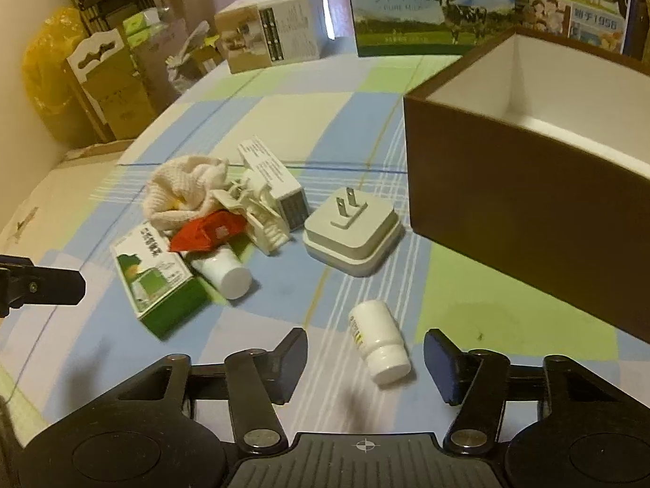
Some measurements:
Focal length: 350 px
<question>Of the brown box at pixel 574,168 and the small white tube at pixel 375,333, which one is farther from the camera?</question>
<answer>small white tube</answer>
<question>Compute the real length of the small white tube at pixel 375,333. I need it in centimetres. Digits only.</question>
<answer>5.1</answer>
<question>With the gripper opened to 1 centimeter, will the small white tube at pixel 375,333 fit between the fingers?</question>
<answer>no</answer>
